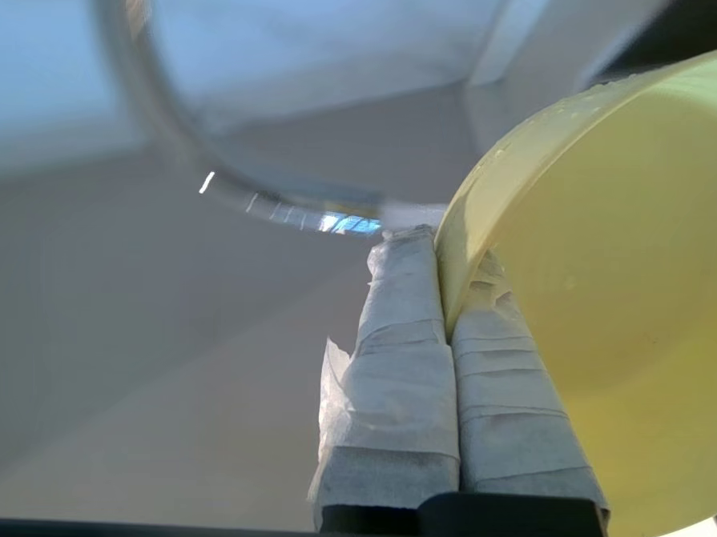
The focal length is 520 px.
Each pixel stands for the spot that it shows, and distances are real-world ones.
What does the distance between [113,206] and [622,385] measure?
1.849ft

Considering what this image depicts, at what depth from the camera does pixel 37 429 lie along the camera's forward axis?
1.781ft

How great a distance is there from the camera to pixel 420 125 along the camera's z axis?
0.66 m

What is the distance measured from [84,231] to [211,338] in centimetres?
18.4

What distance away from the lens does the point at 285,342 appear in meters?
0.58

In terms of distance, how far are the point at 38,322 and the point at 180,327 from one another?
145 mm

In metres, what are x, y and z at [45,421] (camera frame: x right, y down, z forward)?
(-0.319, 0.156, 0.544)

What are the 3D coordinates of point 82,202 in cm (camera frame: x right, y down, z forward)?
(-30.5, -7.3, 59.4)

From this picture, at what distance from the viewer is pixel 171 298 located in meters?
0.58

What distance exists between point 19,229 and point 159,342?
7.73 inches

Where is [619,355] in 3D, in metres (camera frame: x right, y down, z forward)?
(0.097, 0.032, 0.187)

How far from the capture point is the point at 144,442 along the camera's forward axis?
21.50 inches

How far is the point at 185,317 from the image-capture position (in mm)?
573

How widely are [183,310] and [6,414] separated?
20.1cm

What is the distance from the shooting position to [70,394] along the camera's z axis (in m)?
0.55

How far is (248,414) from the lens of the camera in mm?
558

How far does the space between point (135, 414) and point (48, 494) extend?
109 mm

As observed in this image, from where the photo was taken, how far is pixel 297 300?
0.59 metres
